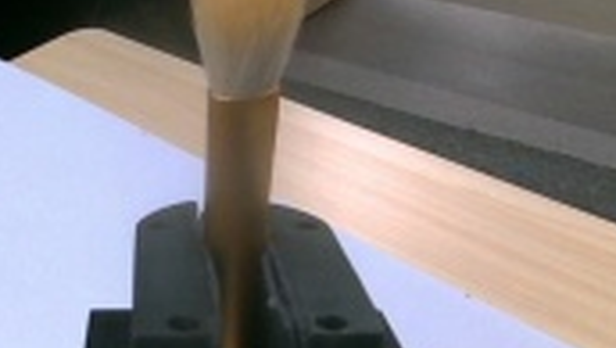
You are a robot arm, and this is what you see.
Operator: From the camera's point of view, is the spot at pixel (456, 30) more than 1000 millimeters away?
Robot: yes
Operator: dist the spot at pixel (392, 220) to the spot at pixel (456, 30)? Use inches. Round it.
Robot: 62
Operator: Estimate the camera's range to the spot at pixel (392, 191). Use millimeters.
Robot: 418
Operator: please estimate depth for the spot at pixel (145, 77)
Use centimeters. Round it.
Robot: 53
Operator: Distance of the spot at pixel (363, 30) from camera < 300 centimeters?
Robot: yes
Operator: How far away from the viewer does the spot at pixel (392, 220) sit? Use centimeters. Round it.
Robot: 40
